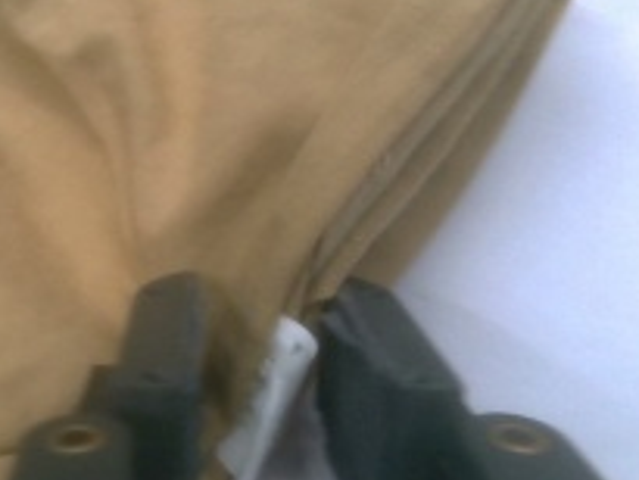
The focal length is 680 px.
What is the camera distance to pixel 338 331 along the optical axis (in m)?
0.085

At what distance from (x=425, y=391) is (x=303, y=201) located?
3.1 centimetres

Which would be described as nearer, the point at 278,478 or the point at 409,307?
the point at 278,478

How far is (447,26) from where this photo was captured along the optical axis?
94 mm

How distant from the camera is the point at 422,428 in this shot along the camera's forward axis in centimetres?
7.2

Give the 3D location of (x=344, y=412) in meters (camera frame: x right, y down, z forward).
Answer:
(0.003, 0.021, 0.083)

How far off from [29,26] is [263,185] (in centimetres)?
6.3

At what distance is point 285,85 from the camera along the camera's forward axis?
113 mm

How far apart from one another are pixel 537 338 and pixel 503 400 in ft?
0.044

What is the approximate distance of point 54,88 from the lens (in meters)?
0.127

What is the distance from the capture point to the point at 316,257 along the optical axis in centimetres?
9.0

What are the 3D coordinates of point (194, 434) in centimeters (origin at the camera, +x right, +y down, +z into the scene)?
(-1.4, 2.1, 7.2)

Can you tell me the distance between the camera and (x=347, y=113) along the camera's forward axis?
0.093 metres

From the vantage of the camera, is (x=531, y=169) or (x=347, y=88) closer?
(x=347, y=88)

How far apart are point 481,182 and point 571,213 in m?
0.018

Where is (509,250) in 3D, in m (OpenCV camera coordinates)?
(0.035, 0.002, 0.136)

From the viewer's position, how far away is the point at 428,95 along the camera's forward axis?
9.2cm

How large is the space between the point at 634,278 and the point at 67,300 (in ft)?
0.335

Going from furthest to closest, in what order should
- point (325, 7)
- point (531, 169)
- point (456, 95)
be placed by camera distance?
point (531, 169)
point (325, 7)
point (456, 95)

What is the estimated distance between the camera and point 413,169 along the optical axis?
0.098 metres

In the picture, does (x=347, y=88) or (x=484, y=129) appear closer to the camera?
(x=347, y=88)

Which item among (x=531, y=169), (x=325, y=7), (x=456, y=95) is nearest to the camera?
(x=456, y=95)
